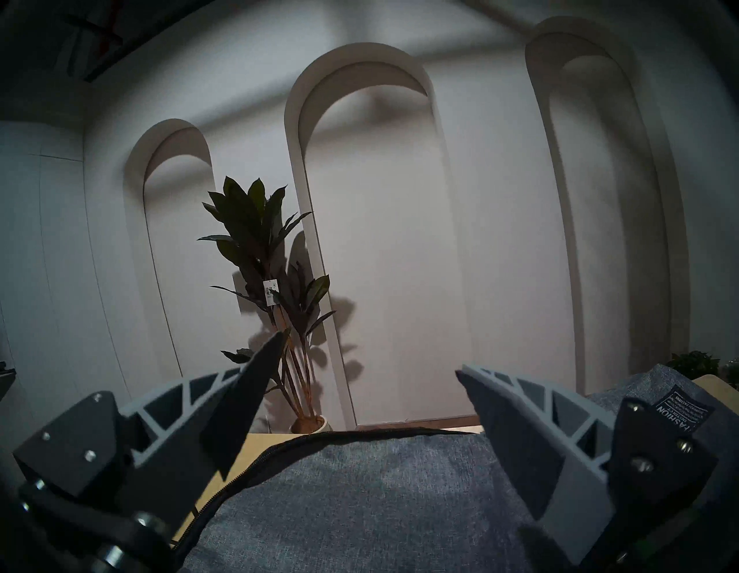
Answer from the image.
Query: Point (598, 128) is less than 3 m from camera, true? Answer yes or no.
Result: Yes
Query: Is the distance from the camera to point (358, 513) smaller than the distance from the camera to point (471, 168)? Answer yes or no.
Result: Yes
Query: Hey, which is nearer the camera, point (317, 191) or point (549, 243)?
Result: Point (549, 243)
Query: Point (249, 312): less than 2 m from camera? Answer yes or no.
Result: Yes
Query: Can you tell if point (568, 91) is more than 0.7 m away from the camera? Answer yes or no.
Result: Yes
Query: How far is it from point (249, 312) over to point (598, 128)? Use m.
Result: Around 2.27 m
